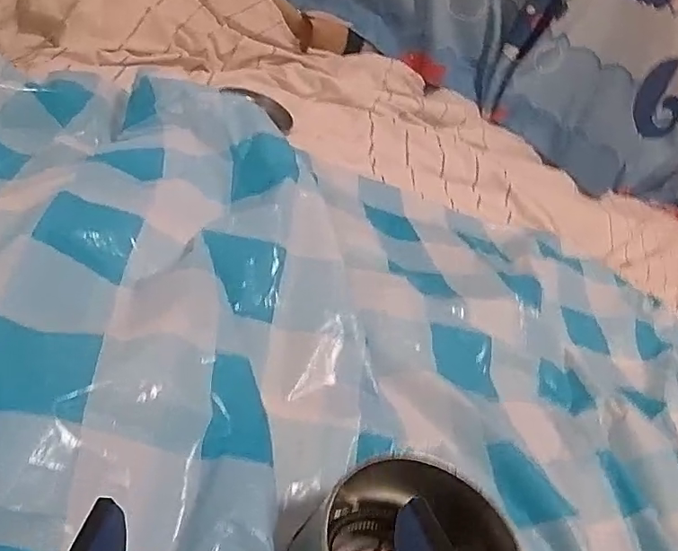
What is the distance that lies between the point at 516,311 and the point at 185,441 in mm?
334

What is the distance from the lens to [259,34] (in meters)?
0.868

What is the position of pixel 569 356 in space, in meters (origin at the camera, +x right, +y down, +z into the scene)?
(0.217, 0.068, 0.483)

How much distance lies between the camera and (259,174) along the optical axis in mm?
396

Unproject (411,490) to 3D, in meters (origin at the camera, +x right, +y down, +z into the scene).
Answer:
(0.036, 0.099, 0.244)

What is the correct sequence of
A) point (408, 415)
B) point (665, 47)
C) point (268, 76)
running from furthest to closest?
point (665, 47), point (268, 76), point (408, 415)

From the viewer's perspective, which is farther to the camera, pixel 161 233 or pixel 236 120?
pixel 236 120

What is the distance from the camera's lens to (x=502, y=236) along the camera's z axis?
0.647 meters

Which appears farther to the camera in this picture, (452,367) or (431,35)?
(431,35)

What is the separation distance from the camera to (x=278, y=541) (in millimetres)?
222

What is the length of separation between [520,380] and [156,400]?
293 millimetres

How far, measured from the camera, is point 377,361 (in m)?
0.349

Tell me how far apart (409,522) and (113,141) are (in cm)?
40.5

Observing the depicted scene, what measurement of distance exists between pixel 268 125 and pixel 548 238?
406mm

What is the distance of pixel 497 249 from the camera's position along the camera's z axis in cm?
61.9

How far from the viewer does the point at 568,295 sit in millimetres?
584

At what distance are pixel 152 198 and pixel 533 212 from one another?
0.602 meters

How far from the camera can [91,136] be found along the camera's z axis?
0.424 meters

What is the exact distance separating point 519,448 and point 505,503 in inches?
2.11

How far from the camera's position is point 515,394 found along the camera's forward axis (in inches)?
15.79

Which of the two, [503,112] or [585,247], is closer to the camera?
[585,247]

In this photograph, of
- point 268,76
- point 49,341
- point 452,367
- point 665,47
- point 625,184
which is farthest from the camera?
point 625,184

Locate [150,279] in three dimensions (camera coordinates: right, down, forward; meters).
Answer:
(-0.102, 0.001, 0.290)
